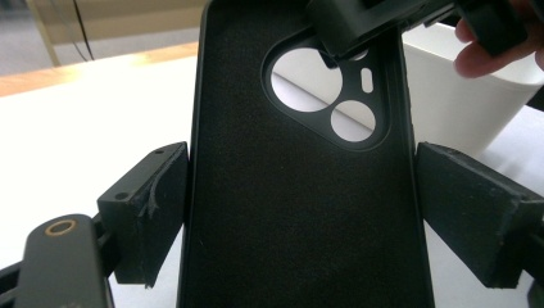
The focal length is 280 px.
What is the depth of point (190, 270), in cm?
8.0
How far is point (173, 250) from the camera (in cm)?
17.4
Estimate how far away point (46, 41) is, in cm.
115.3
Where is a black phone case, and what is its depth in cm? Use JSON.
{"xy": [304, 239], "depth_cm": 8.2}
